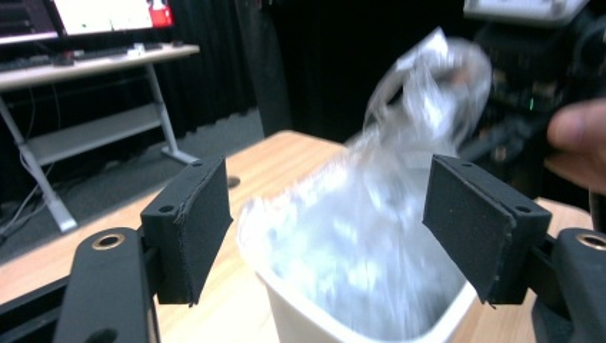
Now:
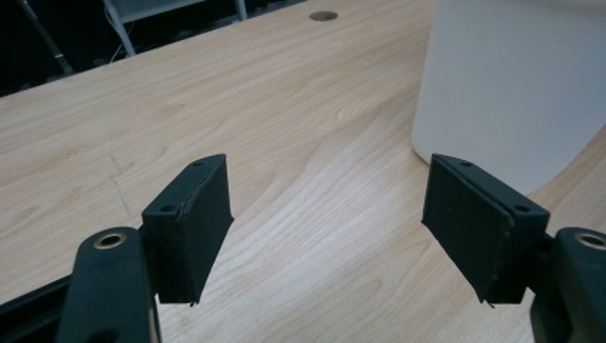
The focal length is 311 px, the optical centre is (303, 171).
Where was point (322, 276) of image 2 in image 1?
out of view
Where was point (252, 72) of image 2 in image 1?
hidden
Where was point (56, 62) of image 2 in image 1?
out of view
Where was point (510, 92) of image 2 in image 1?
out of view
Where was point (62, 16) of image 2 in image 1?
out of view
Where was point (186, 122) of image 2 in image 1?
out of view
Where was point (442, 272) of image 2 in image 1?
out of view
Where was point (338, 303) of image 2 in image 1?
out of view
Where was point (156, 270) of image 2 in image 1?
on the gripper
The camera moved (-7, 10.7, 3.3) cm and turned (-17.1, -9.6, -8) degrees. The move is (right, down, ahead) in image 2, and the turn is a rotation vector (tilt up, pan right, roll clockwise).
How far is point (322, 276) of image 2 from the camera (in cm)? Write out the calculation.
In image 1: out of view, so can't triangulate
Depth ~ 20.8 cm
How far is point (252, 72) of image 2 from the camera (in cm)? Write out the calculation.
In image 1: hidden, so can't triangulate
Depth ~ 40.9 cm
